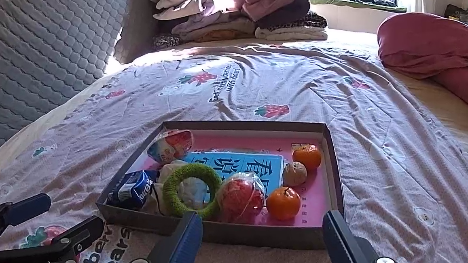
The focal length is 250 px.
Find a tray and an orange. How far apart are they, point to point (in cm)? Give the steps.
Tray: at (321, 194), depth ≈ 30.9 cm
Orange: at (283, 203), depth ≈ 26.4 cm
Gap in the image plane ≈ 5.3 cm
Depth gap = 30.9 - 26.4 = 4.5 cm
Distance = sqrt(gap in the image plane^2 + depth gap^2) = sqrt(5.3^2 + 4.5^2) = 7.0 cm
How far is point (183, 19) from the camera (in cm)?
122.0
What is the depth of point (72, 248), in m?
0.118
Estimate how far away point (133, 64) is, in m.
0.883
